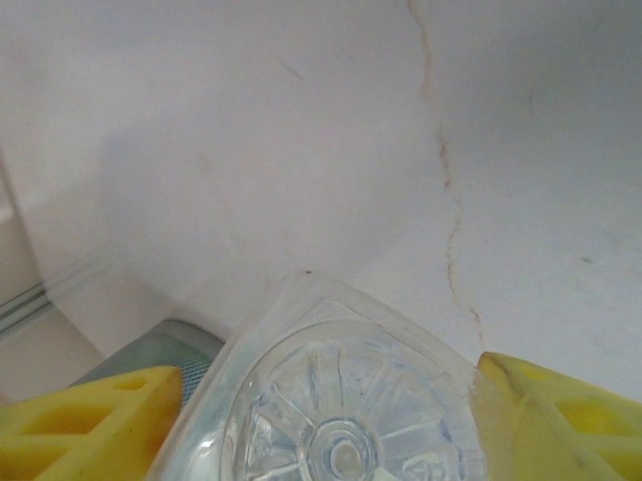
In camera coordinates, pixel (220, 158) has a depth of 17.9 cm.
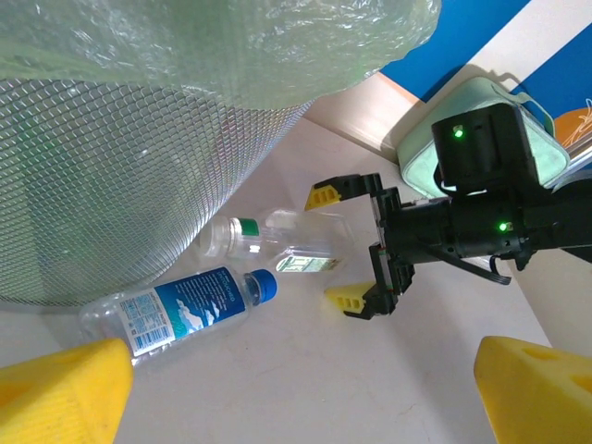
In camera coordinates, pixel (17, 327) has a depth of 24.4 cm.
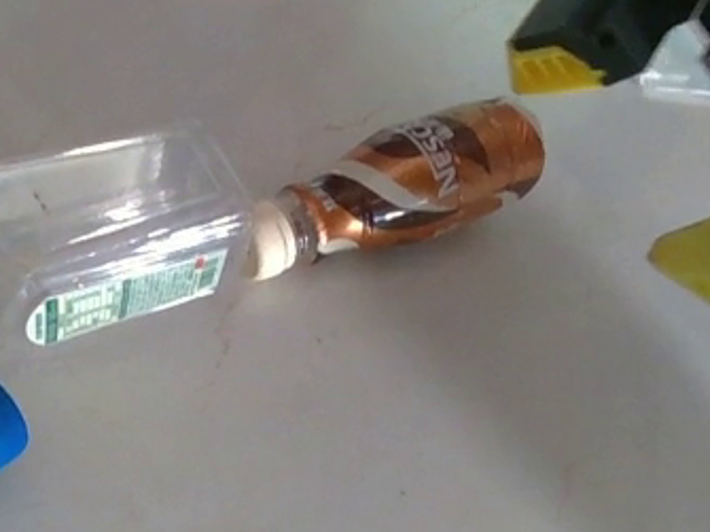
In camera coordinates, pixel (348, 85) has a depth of 48.3 cm.
